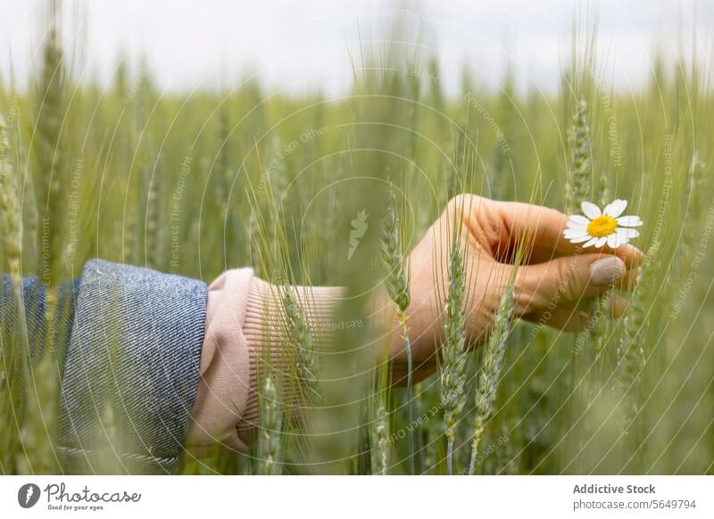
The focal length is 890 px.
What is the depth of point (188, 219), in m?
0.651
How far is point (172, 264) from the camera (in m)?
0.643
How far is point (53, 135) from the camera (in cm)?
50.6
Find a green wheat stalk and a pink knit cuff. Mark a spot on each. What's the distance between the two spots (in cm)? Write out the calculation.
Green wheat stalk: pixel (398, 299), depth ~ 49.8 cm
Pink knit cuff: pixel (244, 354), depth ~ 56.0 cm
Offset across the image ~ 10.1 cm
Depth offset = 56.0 - 49.8 = 6.2 cm
Straight-line distance = sqrt(offset across the image**2 + depth offset**2) = sqrt(10.1**2 + 6.2**2) = 11.9 cm
